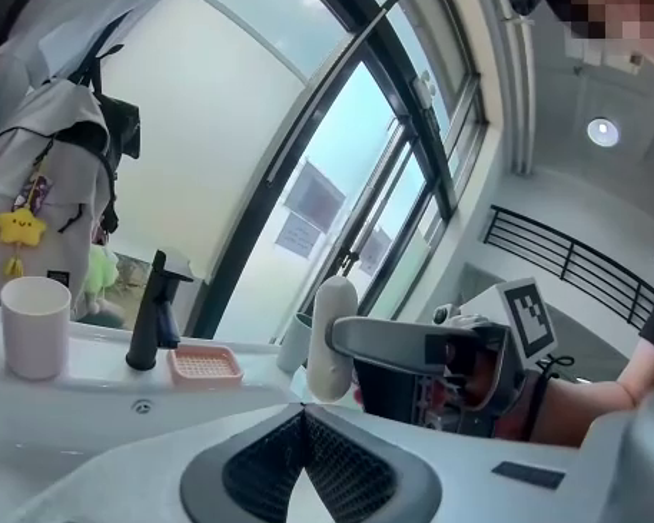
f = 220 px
Depth comparison of the soap dish near (x=203, y=363) and the tap near (x=149, y=313): the farther is the soap dish.
The distance from the camera to the spot at (x=342, y=267) is 175.3 cm.
The spot at (x=235, y=298) and the spot at (x=138, y=251) differ in depth, and the closer of them is the spot at (x=138, y=251).
Out of the spot at (x=133, y=427) and the spot at (x=314, y=464), closest to the camera is the spot at (x=314, y=464).
When the spot at (x=254, y=255) and the spot at (x=369, y=265) are compared by camera distance, the farther is the spot at (x=369, y=265).
Measured point to point, the soap dish near (x=203, y=363) and the spot at (x=254, y=255) are 97.4 cm apart.
